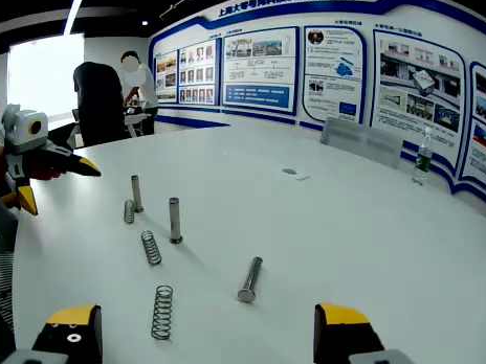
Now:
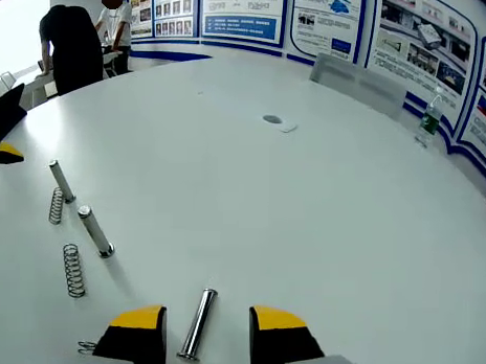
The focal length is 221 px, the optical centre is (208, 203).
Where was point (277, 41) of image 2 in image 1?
[290, 109]
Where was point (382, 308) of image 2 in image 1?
[384, 279]
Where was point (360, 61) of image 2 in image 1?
[365, 121]
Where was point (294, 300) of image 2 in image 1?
[315, 270]
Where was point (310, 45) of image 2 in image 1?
[320, 111]
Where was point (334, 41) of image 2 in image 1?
[341, 104]
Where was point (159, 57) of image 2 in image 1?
[182, 123]
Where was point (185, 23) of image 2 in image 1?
[208, 91]
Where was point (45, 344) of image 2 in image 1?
[117, 298]
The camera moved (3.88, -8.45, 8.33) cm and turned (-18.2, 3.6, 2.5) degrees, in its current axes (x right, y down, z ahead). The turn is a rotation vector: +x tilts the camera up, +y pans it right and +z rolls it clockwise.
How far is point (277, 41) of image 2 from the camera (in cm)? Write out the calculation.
Match in image 1: (290, 109)
Lens distortion: too large to triangulate
Depth: about 165.7 cm
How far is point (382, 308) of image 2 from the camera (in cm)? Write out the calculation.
Match in image 1: (384, 279)
Lens distortion: too large to triangulate
Depth: about 14.5 cm
